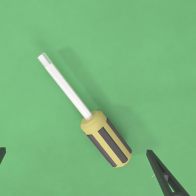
Forward distance along the gripper's pointing direction, fingertips to the screwdriver at <93, 122>?
1. 0.048 m
2. 0.028 m
Answer: 1.
Estimate how far the screwdriver at <93, 122> sits to the left or right of the gripper tips.
Answer: Right: 0.014 m
